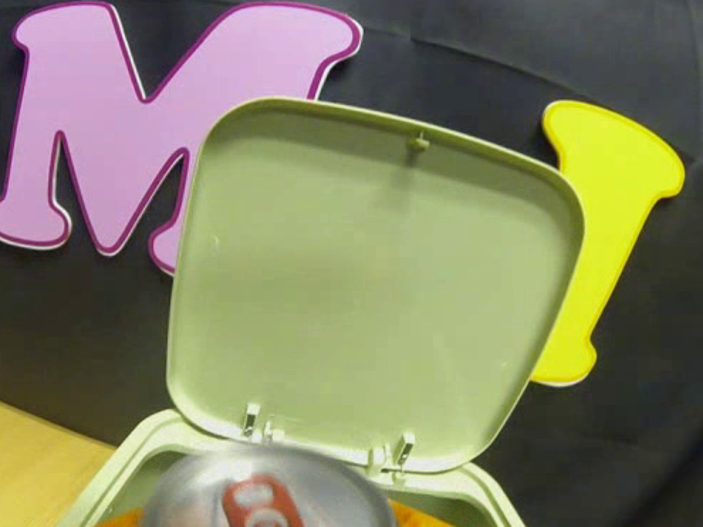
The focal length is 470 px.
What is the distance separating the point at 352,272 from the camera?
0.21 m

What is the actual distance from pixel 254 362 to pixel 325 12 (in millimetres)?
326

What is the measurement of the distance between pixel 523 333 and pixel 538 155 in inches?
8.55

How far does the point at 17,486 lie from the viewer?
0.38m

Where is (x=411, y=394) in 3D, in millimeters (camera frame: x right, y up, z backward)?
(32, -75, -224)

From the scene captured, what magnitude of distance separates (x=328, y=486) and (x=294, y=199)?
0.465 feet

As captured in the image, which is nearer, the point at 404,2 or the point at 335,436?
the point at 335,436

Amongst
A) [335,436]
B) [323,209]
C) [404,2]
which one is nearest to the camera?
[323,209]

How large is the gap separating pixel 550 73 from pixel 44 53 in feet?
1.54

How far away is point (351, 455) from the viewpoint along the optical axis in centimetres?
22.8

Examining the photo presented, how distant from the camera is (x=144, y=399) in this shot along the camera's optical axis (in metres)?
0.46

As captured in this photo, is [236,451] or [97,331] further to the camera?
[97,331]

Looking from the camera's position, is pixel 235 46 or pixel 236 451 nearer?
pixel 236 451

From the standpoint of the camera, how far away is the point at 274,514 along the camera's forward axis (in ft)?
0.26

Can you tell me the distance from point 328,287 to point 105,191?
0.29m

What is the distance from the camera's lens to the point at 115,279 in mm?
406

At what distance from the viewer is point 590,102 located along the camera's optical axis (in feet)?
1.14

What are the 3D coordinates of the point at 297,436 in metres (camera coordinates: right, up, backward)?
(-0.027, -0.105, -0.228)

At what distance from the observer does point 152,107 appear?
0.35m

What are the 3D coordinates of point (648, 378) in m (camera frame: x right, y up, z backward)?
(0.346, -0.130, -0.424)

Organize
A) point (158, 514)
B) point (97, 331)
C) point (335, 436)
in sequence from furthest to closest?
point (97, 331)
point (335, 436)
point (158, 514)

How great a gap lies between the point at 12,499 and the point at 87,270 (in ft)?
1.10

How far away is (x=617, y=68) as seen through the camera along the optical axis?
0.34 metres
